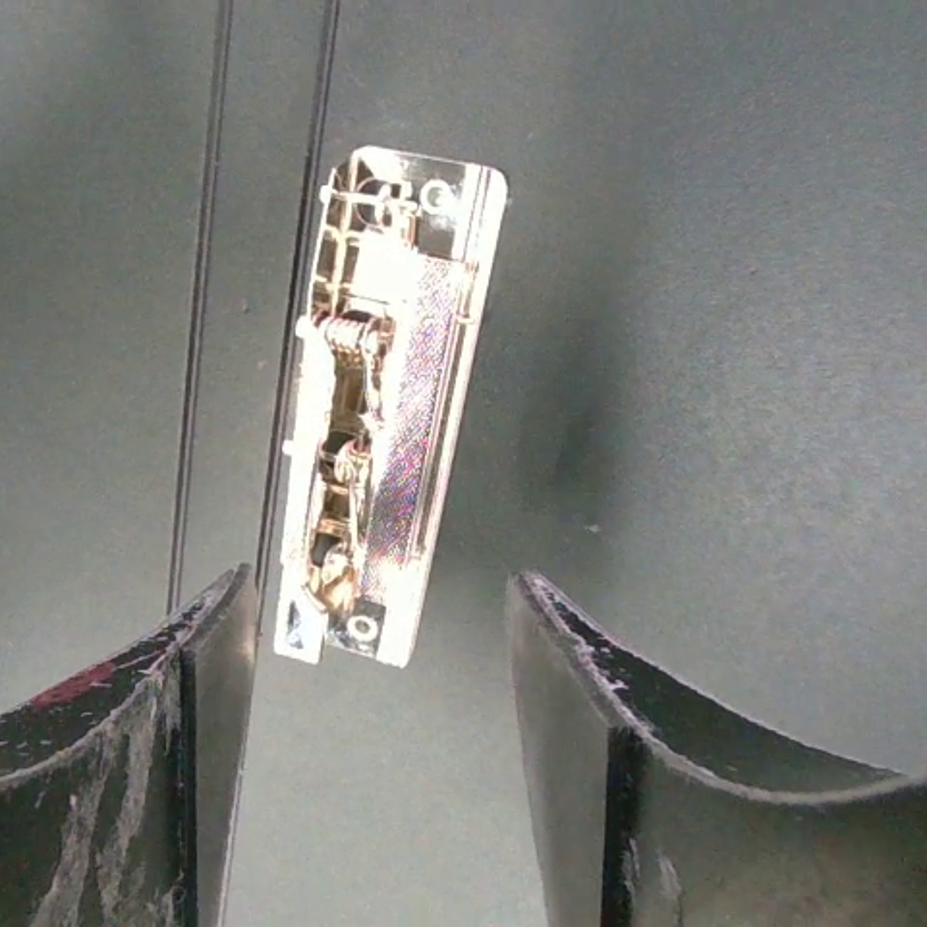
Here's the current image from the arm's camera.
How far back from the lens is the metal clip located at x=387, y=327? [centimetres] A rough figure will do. ~16 centimetres.
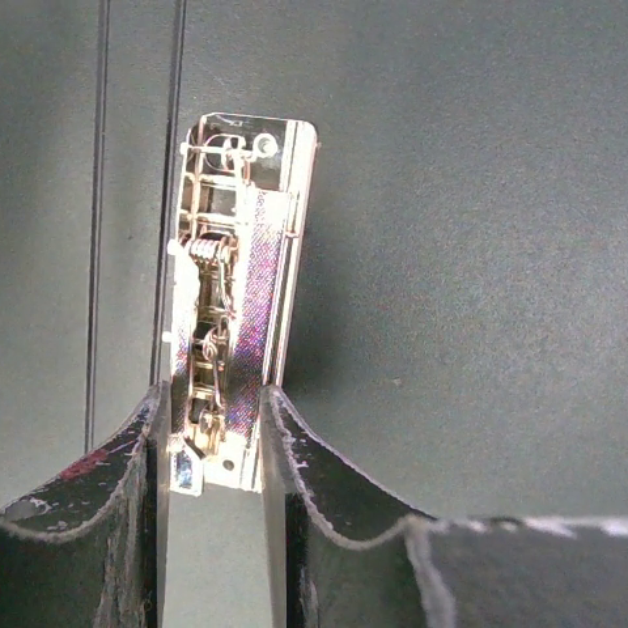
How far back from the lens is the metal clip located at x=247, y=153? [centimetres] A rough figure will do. ~13 centimetres.
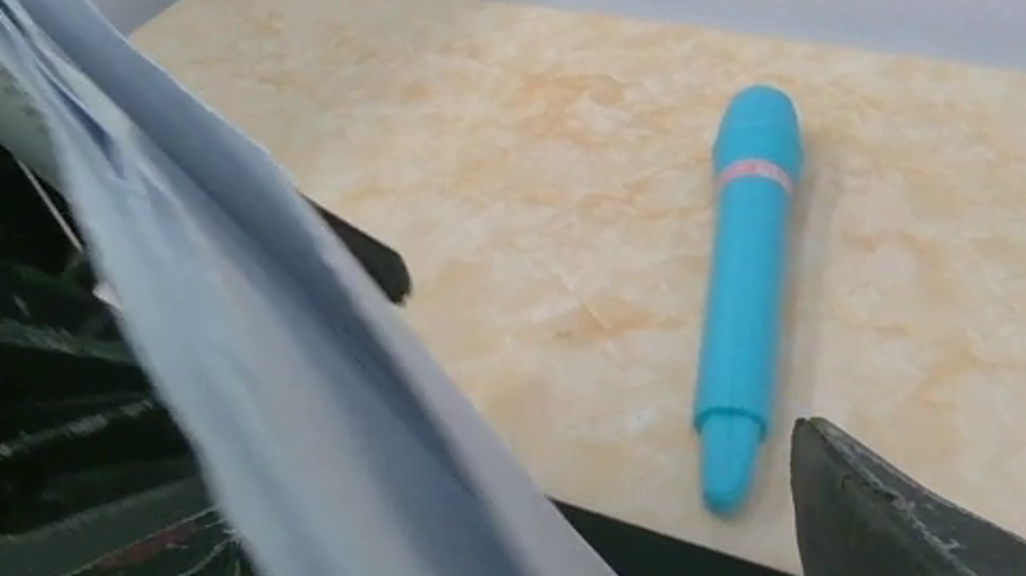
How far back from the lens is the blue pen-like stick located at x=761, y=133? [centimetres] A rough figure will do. ~46 centimetres.
